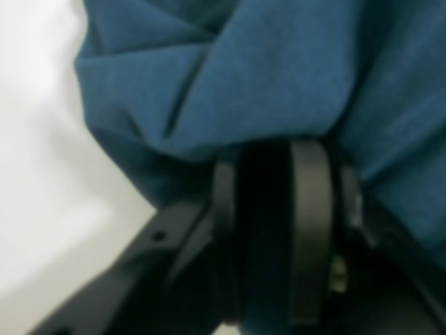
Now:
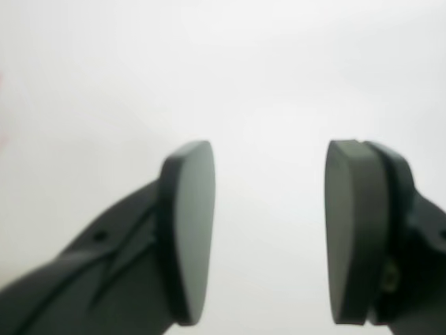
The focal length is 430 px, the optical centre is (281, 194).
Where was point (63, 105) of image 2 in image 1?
out of view
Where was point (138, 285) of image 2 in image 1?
on the gripper
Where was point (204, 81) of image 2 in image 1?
out of view
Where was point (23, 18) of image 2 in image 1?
out of view
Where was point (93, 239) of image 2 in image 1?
on the gripper
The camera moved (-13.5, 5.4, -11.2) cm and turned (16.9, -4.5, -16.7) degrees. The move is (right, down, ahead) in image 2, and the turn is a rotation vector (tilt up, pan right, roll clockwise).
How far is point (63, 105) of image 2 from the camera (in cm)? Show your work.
Same point in image 1: out of view, so can't triangulate
Estimated depth ≈ 26.1 cm
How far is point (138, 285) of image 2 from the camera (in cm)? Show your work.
Same point in image 1: it moves with the camera, so can't triangulate
Estimated depth ≈ 8.5 cm
